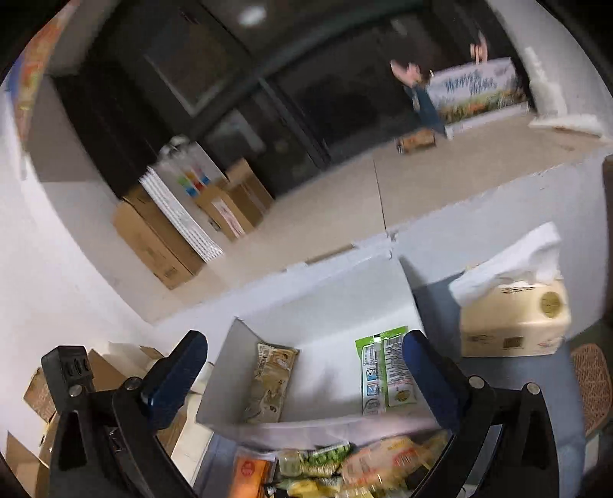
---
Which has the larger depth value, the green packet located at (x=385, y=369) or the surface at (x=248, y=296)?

surface at (x=248, y=296)

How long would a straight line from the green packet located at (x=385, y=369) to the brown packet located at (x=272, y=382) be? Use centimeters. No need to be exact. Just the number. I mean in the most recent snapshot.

18

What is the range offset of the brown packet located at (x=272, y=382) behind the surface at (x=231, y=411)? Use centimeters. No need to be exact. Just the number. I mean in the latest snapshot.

5

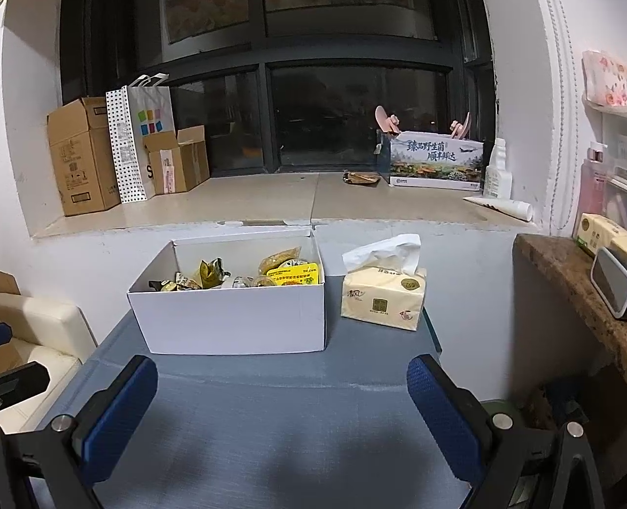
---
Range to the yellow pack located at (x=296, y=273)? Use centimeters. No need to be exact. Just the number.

49

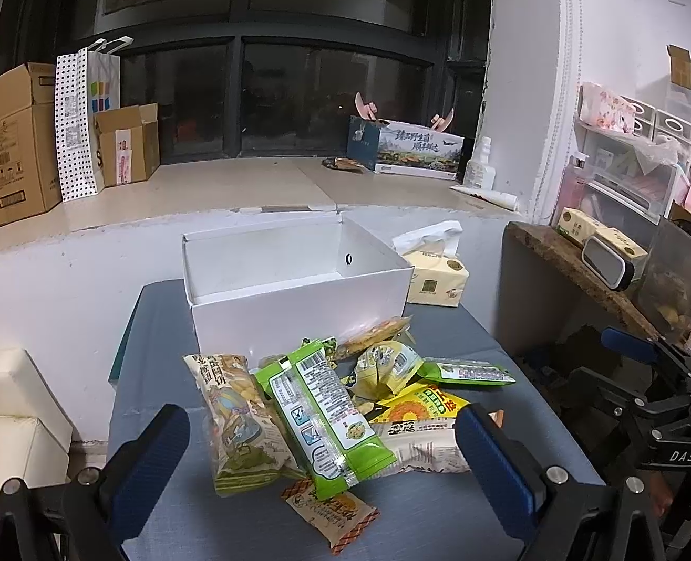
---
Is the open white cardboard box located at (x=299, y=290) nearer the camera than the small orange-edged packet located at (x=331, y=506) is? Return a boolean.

False

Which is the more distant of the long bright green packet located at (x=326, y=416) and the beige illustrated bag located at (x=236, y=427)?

long bright green packet

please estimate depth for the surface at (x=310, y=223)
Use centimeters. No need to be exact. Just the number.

56

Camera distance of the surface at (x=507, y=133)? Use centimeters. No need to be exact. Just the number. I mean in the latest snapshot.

80

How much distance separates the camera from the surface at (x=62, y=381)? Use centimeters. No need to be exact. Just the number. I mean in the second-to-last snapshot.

63

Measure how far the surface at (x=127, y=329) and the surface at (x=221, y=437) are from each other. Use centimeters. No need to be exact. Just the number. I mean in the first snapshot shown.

96

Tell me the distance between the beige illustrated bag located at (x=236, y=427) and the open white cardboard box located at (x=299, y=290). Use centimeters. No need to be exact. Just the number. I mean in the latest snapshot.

17

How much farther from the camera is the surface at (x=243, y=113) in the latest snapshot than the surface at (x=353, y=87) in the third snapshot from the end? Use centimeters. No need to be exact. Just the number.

33

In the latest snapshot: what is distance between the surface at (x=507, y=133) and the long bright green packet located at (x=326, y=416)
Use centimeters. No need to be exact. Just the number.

91

